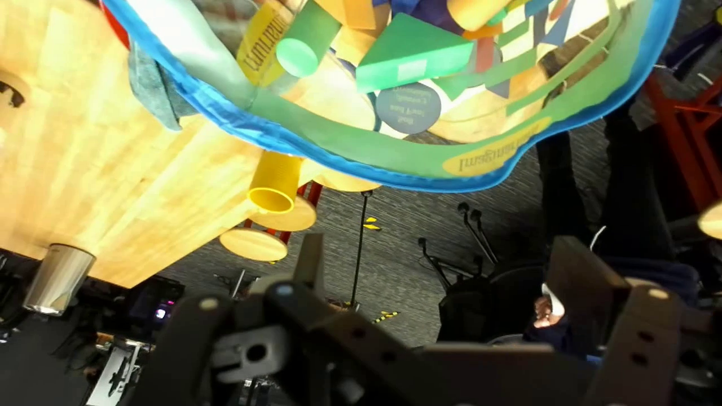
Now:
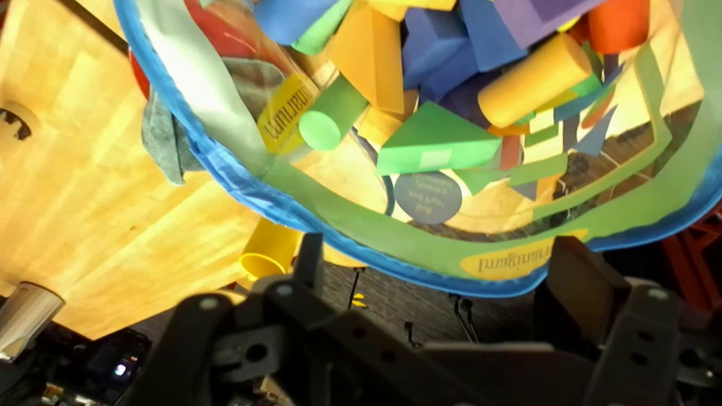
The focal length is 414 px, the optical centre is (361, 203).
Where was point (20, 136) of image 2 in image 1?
[15, 104]
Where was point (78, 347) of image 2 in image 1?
[118, 299]
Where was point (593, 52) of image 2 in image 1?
out of view
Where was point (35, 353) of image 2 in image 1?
[79, 308]
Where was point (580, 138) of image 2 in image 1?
[548, 31]
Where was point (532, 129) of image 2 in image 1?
[505, 28]
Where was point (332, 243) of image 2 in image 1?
[322, 162]
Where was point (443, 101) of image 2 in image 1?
[415, 11]
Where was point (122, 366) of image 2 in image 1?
[161, 310]
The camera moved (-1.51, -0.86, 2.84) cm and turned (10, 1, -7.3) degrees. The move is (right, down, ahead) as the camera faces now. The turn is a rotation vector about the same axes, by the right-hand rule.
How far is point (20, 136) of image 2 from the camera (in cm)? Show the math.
Same point in image 1: (15, 104)
Lens distortion: small
Without the rotation = (15, 104) rotated by (-10, -1, 7.3) degrees = (26, 135)
Parallax in x = 26 - 20 = 6 px, too small to triangulate
Depth: about 79.6 cm
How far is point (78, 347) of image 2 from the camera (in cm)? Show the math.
Same point in image 1: (118, 299)
Lens distortion: small
Without the rotation = (118, 299) rotated by (-10, -1, 7.3) degrees = (80, 345)
Parallax in x = 80 - 78 = 2 px, too small to triangulate
Depth: about 531.3 cm
